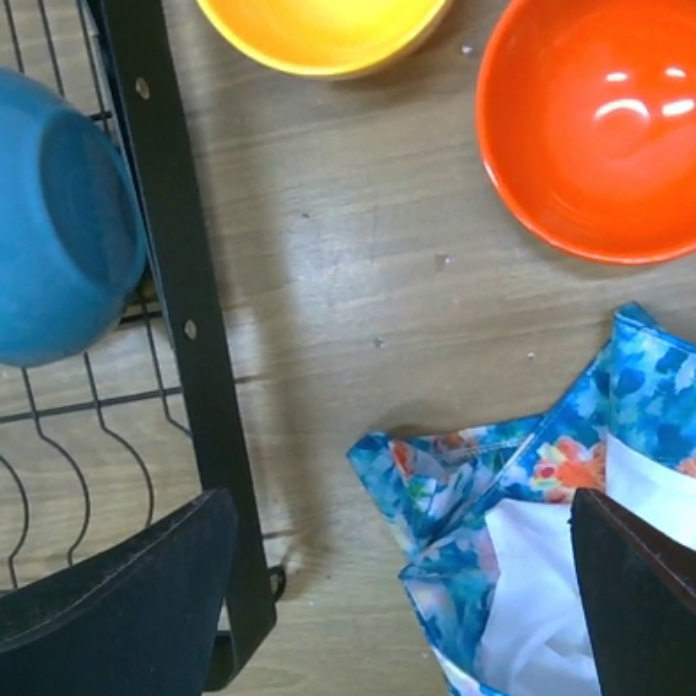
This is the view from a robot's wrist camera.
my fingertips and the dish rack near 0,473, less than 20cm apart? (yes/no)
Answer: No
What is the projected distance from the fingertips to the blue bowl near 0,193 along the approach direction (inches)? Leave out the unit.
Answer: 5
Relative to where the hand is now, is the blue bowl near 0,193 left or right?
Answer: left
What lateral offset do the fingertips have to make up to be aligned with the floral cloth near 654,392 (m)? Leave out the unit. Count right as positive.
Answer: 0.09
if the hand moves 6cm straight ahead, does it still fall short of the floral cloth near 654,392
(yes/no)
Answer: Yes
